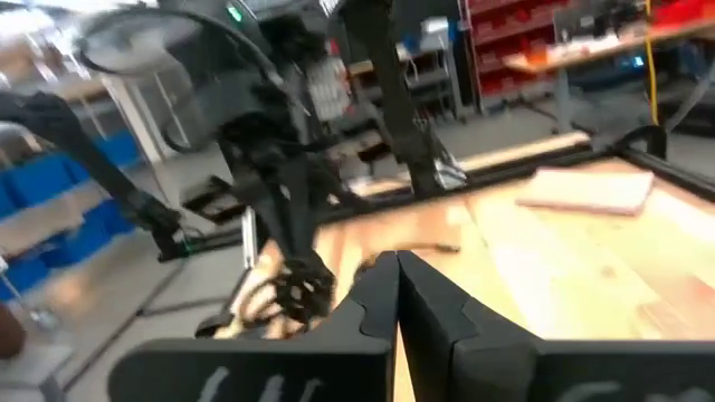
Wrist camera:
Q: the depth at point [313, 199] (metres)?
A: 0.292 m
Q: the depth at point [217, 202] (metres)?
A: 0.325 m
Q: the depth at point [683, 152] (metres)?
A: 2.261 m
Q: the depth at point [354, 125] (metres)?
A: 0.300 m
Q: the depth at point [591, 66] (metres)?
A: 2.776 m
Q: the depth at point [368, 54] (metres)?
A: 0.606 m
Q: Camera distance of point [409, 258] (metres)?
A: 0.099 m
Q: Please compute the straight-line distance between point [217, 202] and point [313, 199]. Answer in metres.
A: 0.097 m
